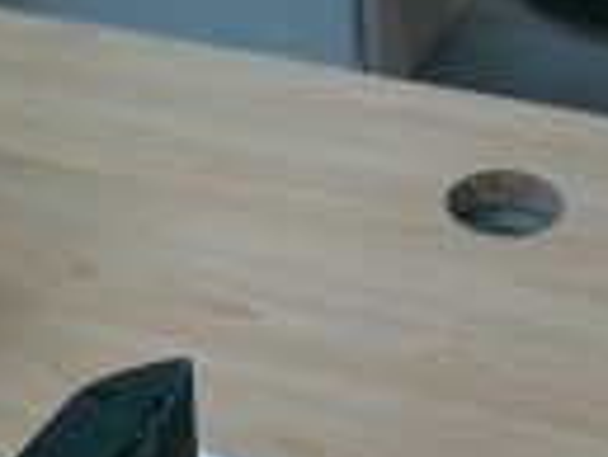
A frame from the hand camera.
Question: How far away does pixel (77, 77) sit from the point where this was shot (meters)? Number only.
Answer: 0.542

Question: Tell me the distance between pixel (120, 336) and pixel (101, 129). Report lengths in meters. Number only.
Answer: 0.151

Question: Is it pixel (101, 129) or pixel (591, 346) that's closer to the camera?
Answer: pixel (591, 346)

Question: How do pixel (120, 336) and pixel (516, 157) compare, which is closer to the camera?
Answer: pixel (120, 336)

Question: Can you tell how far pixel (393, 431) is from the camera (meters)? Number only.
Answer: 0.324

